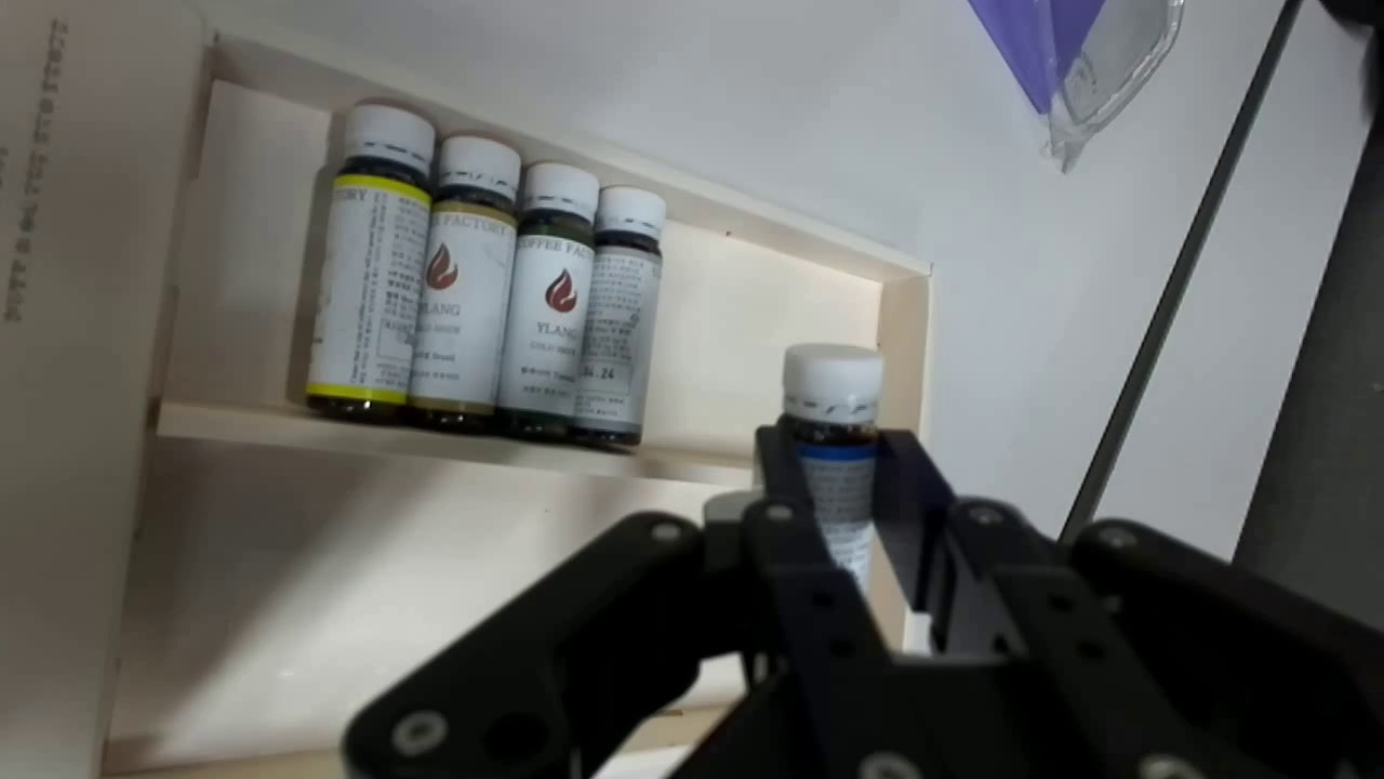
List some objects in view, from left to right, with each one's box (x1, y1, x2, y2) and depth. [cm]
white wooden box: [0, 0, 929, 777]; 19.6 cm
clear plastic package: [970, 0, 1183, 172]; 41.8 cm

